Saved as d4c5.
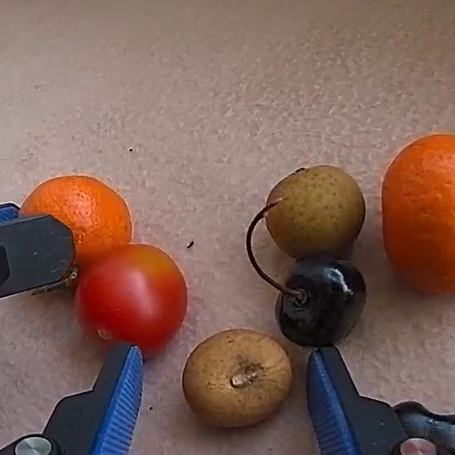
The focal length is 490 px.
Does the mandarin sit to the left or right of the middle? Left.
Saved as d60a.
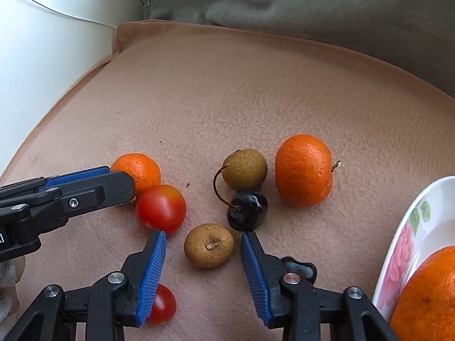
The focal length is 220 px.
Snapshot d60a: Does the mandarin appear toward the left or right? Left.
